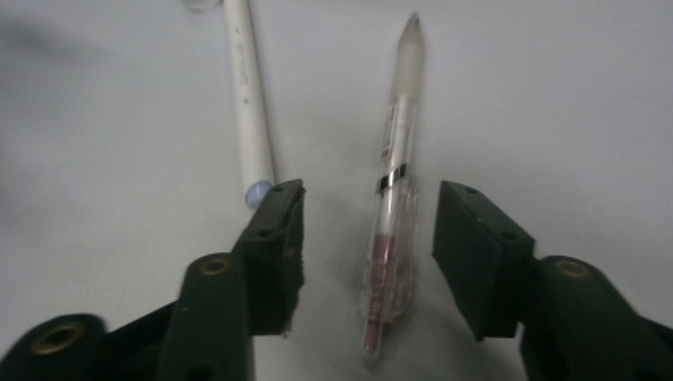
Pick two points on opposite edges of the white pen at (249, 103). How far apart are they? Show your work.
True size ≈ 1.2 cm
Opposite edges: (236, 105), (262, 102)
Apparent size = sqrt((262 - 236)^2 + (105 - 102)^2) = 26 px
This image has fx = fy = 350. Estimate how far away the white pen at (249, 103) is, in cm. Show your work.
Depth = focal length * true size / apparent size = 350 * 1.2 / 26 = 16.2 cm
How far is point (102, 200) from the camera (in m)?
0.153
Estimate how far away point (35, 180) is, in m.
0.164
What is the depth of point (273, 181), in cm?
13.7
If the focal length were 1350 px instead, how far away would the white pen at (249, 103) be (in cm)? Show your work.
Depth = focal length * true size / apparent size = 1350 * 1.2 / 26 = 62.3 cm
